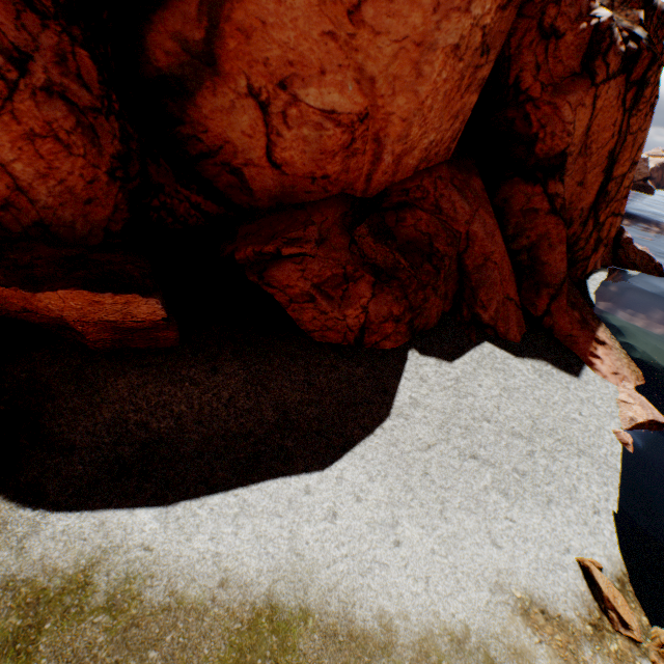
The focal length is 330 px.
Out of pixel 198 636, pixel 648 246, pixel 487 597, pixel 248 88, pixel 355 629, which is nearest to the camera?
pixel 198 636

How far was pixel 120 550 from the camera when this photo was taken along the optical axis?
622cm

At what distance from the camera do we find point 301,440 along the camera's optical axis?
854 centimetres

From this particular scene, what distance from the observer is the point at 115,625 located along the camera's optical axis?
18.1 ft

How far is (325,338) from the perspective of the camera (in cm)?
1038

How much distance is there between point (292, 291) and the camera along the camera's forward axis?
10.5m

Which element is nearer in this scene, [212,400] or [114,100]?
[212,400]

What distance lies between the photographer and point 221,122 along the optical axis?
11836mm

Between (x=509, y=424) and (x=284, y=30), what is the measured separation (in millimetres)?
14419

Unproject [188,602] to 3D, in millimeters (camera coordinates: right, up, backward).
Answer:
(-2538, -4773, -5863)

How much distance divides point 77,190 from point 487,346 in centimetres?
1443

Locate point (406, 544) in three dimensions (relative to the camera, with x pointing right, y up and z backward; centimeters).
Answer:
(164, -468, -732)

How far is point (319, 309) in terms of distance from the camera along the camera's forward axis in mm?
10406

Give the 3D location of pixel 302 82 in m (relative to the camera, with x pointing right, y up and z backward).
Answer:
(-0.99, 8.33, -11.08)

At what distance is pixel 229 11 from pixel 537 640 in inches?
710

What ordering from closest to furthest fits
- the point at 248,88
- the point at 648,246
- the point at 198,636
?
the point at 198,636 → the point at 248,88 → the point at 648,246

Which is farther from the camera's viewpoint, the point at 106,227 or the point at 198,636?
the point at 106,227

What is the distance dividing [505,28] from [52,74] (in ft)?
47.5

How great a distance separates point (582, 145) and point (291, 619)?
22.6m

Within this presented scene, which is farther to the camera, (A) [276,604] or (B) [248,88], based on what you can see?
(B) [248,88]

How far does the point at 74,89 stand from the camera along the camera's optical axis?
29.2 ft

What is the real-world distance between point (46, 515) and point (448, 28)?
16803 millimetres

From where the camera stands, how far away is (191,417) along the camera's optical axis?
8320mm
